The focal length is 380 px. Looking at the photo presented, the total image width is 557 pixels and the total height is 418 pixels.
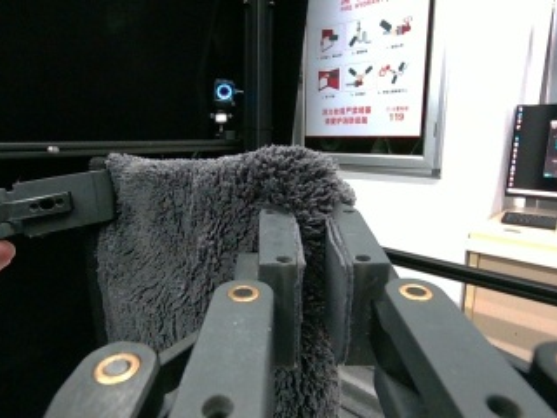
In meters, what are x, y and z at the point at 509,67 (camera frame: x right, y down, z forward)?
(0.865, -0.533, 1.423)

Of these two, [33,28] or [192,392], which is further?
[33,28]

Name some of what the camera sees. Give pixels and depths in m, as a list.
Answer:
- towel [192, 235]: 0.138 m

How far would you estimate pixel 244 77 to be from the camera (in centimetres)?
141.5

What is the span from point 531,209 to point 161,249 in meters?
1.686

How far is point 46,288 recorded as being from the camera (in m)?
1.132

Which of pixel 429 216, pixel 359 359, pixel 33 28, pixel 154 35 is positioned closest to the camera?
pixel 359 359

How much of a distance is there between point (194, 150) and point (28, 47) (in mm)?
542

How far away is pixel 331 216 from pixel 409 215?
1.336m

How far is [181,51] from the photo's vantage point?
4.126 ft

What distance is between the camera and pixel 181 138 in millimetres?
1317

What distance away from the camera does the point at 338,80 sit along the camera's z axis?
4.778 feet

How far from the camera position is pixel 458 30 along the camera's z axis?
1.167m

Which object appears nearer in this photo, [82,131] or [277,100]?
[82,131]

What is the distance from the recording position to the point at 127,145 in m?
1.130

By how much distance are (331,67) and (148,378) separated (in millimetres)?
1541

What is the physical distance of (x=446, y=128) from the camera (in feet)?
4.002

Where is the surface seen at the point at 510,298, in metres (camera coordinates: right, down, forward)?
(0.745, 0.287, 1.216)
